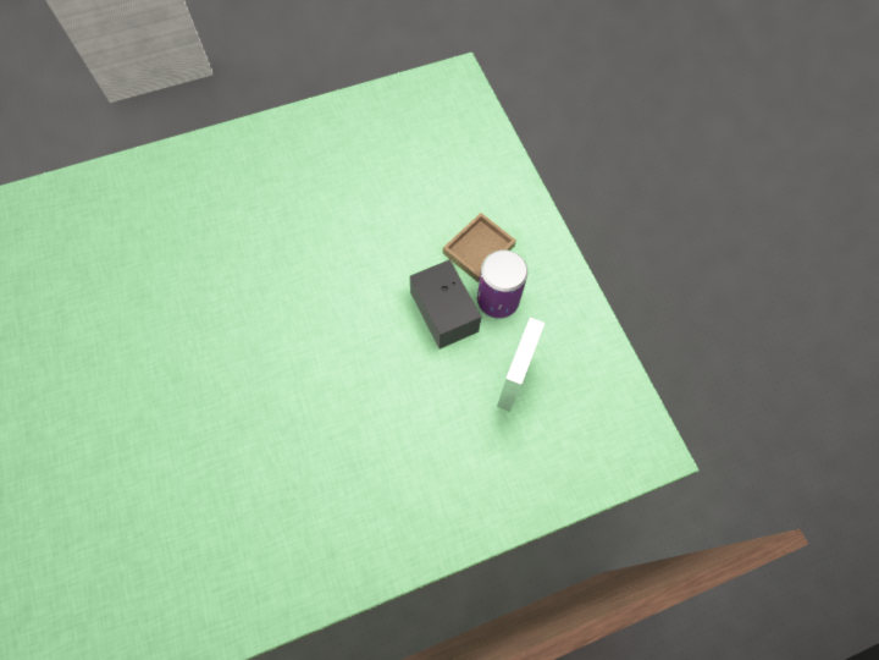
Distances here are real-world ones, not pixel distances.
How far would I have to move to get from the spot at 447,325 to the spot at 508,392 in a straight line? about 0.150 m
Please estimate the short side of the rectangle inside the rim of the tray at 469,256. about 0.072 m
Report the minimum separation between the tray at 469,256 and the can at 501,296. about 0.011 m
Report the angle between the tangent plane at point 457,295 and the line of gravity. about 90°
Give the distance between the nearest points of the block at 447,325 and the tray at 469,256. about 0.026 m
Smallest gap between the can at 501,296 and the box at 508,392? about 0.065 m
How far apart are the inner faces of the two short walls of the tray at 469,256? about 0.088 m
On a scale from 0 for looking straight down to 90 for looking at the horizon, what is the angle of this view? about 23°
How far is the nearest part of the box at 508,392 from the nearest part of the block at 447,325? about 0.074 m
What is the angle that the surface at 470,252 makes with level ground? about 0°
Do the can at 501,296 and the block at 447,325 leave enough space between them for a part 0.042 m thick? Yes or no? no
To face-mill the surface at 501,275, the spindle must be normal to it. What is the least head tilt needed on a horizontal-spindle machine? about 90°
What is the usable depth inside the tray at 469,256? about 0.015 m
